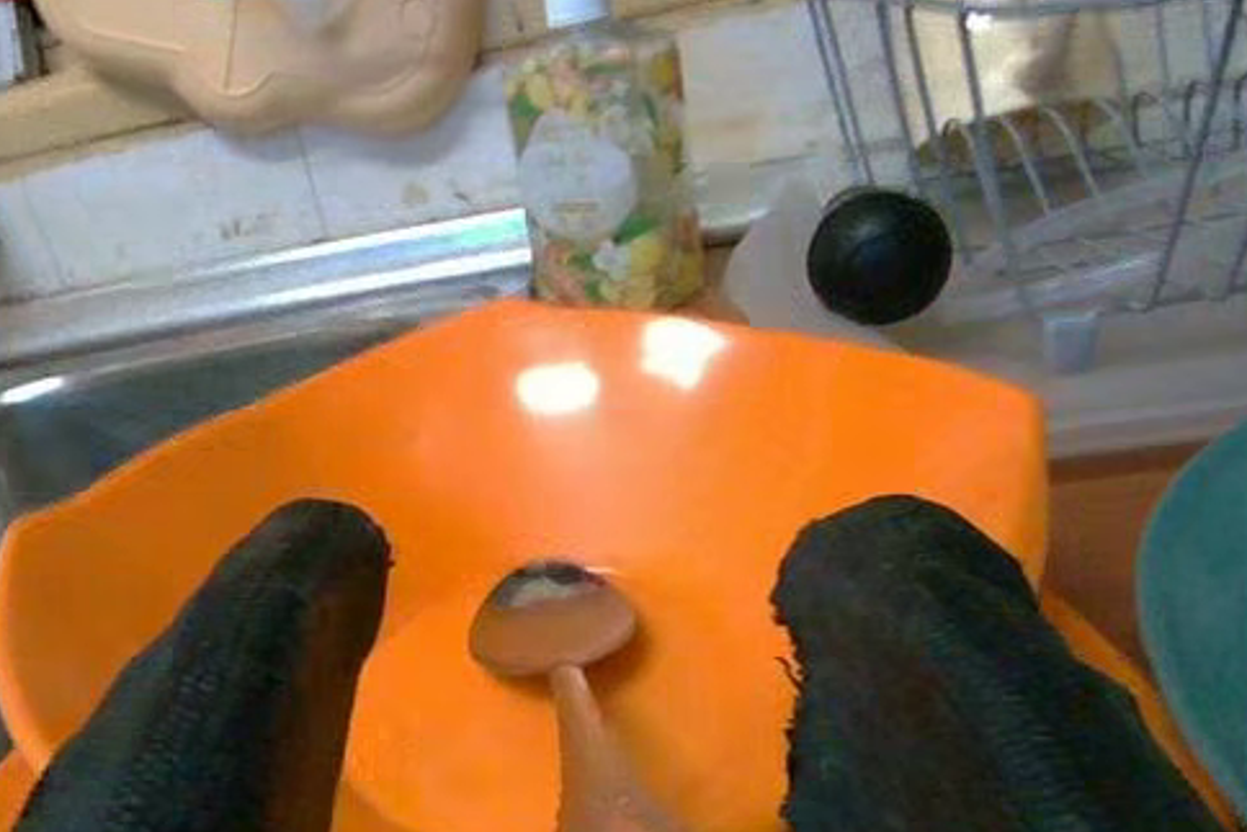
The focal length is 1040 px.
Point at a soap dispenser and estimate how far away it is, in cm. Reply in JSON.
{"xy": [596, 101], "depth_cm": 44.2}
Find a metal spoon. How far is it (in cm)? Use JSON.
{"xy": [619, 825], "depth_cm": 14.5}
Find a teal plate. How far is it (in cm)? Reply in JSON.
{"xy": [1232, 560], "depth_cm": 19.7}
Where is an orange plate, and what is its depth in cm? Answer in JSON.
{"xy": [660, 452], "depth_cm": 26.4}
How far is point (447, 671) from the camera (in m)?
0.24
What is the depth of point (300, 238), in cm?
63.2
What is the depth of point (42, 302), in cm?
67.4
